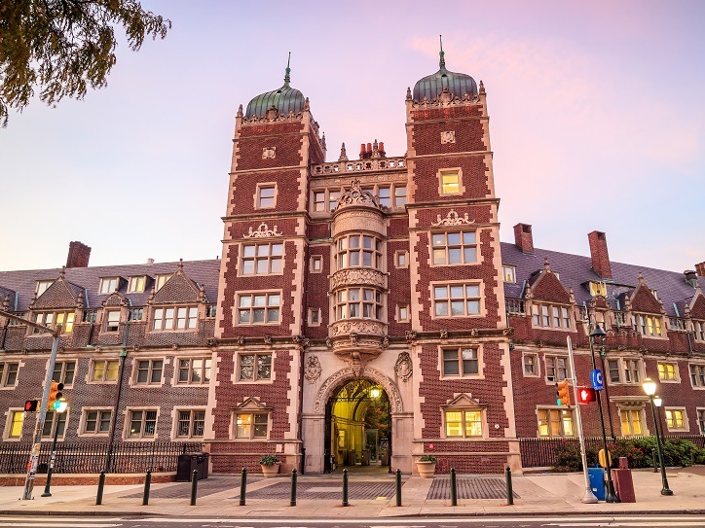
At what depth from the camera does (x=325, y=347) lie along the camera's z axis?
1222 inches

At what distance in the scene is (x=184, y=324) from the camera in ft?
125

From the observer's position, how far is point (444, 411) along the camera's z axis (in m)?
27.9

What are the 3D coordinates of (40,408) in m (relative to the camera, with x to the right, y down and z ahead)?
(-12.32, 5.75, 20.33)

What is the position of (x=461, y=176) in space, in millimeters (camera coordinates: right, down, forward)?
(7066, -5675, 32393)

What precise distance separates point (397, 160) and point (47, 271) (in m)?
34.4

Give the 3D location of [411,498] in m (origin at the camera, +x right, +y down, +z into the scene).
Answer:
(2.09, 8.28, 17.34)

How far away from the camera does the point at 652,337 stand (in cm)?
3795

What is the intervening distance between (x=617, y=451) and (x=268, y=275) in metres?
22.9

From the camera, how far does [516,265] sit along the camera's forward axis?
127ft

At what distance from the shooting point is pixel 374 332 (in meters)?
29.8

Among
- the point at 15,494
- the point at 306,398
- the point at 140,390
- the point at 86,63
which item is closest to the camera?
the point at 86,63

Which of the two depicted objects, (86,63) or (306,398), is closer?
(86,63)

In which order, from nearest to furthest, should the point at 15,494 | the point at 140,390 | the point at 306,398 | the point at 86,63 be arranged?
the point at 86,63
the point at 15,494
the point at 306,398
the point at 140,390

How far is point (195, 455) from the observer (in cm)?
2484

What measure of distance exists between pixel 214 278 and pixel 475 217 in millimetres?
21997

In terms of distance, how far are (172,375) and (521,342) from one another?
24.6m

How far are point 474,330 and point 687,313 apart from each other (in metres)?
24.0

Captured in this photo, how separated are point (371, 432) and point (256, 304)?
80.7ft

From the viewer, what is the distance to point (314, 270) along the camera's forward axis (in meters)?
33.1

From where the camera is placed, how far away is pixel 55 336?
2223cm

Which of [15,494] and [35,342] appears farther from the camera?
[35,342]

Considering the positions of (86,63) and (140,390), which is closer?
(86,63)
